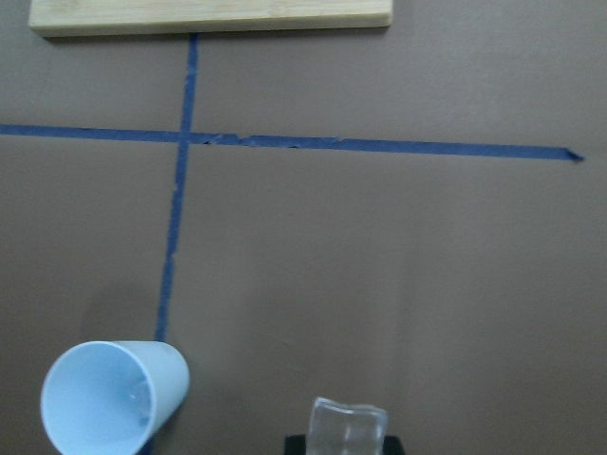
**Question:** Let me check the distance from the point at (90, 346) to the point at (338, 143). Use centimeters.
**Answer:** about 23.6 cm

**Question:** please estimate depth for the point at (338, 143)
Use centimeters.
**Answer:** about 36.2 cm

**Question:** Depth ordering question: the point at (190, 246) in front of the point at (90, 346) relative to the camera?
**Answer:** no

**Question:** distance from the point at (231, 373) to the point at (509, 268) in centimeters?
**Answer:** about 23.0 cm

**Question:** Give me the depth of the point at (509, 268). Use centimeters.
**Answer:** about 33.1 cm

